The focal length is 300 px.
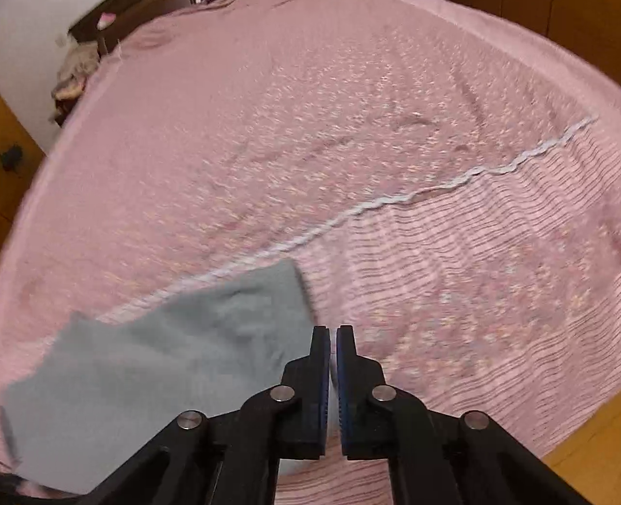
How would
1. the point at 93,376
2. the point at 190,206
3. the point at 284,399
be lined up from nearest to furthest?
1. the point at 284,399
2. the point at 93,376
3. the point at 190,206

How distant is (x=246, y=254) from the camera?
0.262 m

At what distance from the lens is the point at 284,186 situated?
0.964ft

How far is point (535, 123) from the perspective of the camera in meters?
0.249

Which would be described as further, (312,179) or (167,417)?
(312,179)

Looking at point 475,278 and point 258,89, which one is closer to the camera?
point 475,278

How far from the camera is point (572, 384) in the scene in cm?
13.7

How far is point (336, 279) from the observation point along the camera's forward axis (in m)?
0.227

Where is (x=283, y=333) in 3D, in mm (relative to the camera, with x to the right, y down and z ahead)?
(-18, 53, 191)

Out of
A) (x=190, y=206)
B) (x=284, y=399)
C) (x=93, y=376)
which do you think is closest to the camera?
(x=284, y=399)

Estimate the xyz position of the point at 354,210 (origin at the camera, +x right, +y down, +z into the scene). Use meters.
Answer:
(0.038, -0.036, 0.255)

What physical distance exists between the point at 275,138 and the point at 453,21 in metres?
0.541

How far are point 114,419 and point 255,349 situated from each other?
16.1 centimetres

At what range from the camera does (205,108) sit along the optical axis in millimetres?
442

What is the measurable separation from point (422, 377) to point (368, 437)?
0.140 m

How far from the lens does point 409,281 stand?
8.39 inches

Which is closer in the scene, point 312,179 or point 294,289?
point 294,289

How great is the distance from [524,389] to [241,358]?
20.4 centimetres

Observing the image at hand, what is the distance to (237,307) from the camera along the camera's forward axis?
0.214 metres

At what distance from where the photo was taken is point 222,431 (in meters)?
0.062

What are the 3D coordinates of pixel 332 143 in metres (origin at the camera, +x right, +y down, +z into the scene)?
(0.023, -0.118, 0.308)

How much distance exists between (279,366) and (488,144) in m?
0.288

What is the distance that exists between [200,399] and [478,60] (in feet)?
1.840
